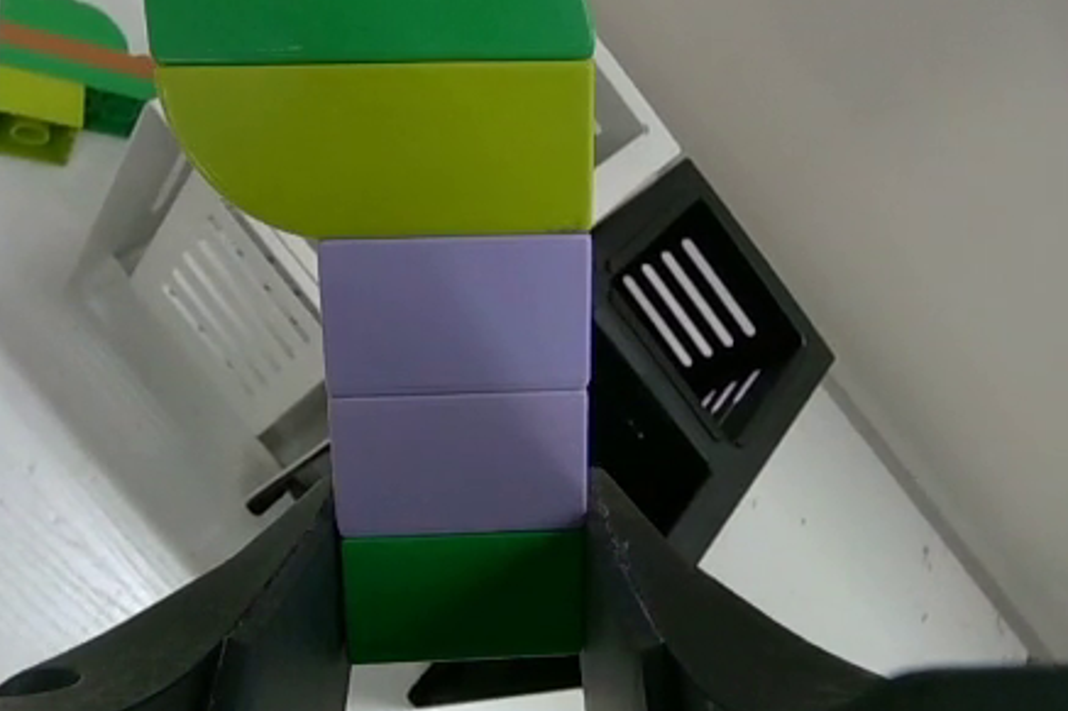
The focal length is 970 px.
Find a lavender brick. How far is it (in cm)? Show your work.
Location: (426, 460)
Endpoints: (332, 468), (584, 459)
Apparent span = √((584 − 332)² + (468 − 459)²) = 252 px
Actual span ≈ 3.1 cm
Distance = focal length × actual span ÷ apparent span = 970 × 3.1 ÷ 252 = 11.9 cm
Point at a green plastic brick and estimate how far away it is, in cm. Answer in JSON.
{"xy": [480, 594], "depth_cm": 12.6}
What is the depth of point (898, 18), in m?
0.50
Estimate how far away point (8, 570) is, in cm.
32.5
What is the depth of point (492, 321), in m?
0.12
